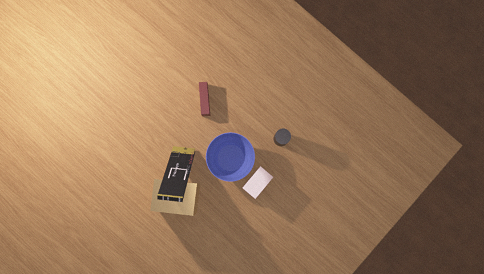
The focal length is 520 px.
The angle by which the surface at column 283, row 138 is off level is 0°.
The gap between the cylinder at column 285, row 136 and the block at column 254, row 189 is 62 millimetres.
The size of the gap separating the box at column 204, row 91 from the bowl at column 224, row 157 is 57 millimetres.
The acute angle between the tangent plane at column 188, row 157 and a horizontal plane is 52°.
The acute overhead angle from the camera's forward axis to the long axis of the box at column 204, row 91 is 5°.
